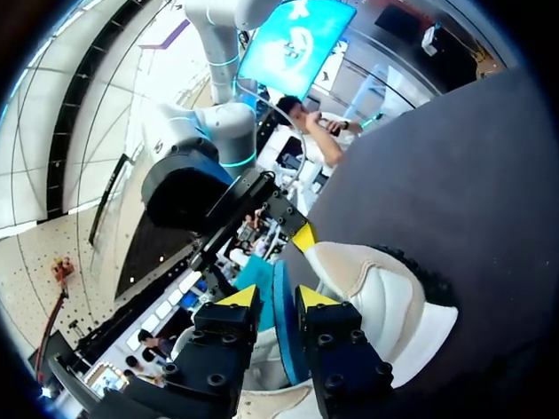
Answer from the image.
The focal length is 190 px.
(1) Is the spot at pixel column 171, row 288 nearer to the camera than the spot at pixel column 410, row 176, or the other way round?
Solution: The spot at pixel column 410, row 176
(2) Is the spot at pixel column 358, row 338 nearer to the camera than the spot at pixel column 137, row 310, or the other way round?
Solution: The spot at pixel column 358, row 338
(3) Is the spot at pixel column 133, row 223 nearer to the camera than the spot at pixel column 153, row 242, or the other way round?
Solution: The spot at pixel column 133, row 223
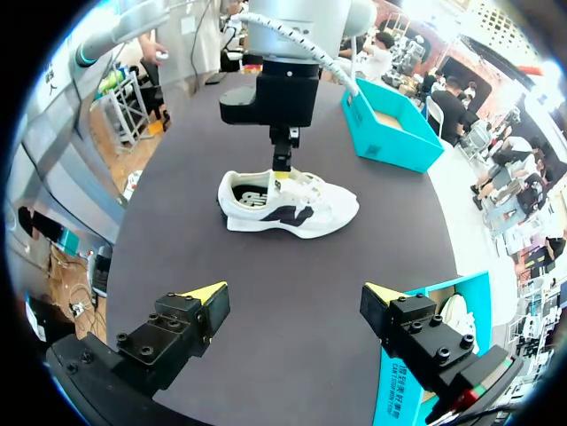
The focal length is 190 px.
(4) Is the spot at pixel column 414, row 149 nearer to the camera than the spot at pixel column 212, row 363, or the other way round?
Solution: The spot at pixel column 212, row 363
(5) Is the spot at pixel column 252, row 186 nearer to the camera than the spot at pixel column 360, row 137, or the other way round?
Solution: The spot at pixel column 252, row 186
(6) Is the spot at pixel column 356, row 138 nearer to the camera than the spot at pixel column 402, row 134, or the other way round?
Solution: The spot at pixel column 402, row 134
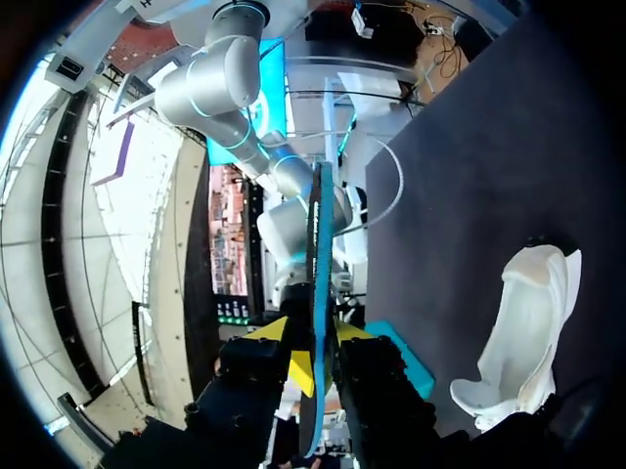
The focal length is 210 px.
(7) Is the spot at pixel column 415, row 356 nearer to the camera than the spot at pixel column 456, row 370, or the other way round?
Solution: The spot at pixel column 456, row 370
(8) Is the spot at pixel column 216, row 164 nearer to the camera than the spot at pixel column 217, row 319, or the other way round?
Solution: The spot at pixel column 216, row 164
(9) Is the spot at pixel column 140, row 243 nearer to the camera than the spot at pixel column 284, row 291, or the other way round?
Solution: The spot at pixel column 284, row 291
